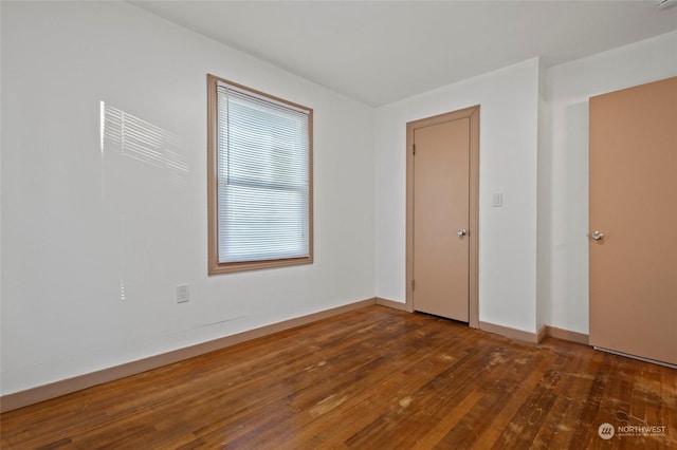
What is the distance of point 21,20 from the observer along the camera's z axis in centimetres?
182

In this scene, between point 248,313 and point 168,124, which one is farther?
point 248,313

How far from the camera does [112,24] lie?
2.13 metres

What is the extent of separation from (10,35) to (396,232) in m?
3.56

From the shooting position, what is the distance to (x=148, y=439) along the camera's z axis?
1559mm

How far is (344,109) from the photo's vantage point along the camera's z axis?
3.77 m

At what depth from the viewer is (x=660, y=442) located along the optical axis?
152 cm

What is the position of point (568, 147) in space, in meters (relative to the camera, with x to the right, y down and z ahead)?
(2.06, -0.70, 2.88)

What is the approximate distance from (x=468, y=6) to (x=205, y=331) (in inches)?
121

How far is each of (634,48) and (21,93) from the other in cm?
433

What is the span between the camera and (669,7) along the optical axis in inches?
84.7

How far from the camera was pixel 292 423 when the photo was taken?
66.5 inches

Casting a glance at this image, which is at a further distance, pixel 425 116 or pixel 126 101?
pixel 425 116

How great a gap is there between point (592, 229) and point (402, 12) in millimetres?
2306

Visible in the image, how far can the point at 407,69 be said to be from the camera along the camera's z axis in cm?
309

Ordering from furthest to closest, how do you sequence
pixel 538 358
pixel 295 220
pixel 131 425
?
1. pixel 295 220
2. pixel 538 358
3. pixel 131 425

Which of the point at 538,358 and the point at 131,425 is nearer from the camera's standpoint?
the point at 131,425

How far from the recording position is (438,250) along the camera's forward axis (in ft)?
11.7

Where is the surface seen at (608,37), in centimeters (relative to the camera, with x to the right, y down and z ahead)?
(213, -148, 252)

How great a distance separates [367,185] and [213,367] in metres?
2.66

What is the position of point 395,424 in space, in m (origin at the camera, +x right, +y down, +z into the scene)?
(0.29, 1.04, 1.67)

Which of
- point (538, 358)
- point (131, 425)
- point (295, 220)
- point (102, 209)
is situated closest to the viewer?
point (131, 425)

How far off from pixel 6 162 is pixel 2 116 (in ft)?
0.82
